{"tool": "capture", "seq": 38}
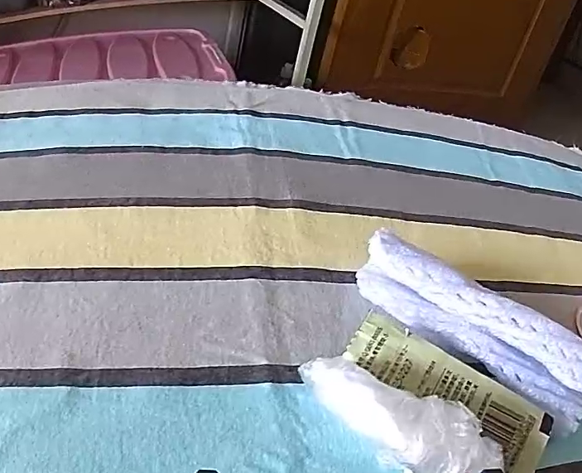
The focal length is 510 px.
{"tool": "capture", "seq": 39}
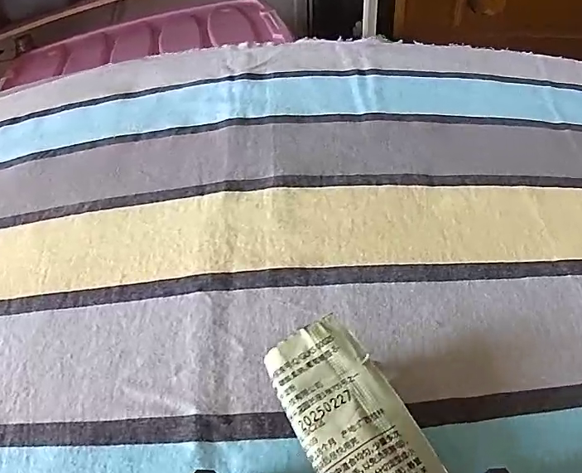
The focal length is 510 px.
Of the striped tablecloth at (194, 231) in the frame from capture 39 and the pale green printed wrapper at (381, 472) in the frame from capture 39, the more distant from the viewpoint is the striped tablecloth.
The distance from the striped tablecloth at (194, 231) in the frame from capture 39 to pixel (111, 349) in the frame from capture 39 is 2.2 inches.
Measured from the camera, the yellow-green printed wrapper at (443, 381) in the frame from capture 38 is 6.6 inches away.
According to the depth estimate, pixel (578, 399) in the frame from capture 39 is 5.0 inches from the camera.
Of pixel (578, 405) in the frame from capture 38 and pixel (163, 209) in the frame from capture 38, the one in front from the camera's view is pixel (578, 405) in the frame from capture 38.
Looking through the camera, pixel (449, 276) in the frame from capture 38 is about 7.5 inches away.
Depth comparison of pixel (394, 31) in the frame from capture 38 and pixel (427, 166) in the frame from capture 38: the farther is pixel (394, 31) in the frame from capture 38.
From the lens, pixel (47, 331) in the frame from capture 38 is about 6.9 inches away.
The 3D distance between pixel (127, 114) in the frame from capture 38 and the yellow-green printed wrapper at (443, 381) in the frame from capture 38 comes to 9.8 inches.
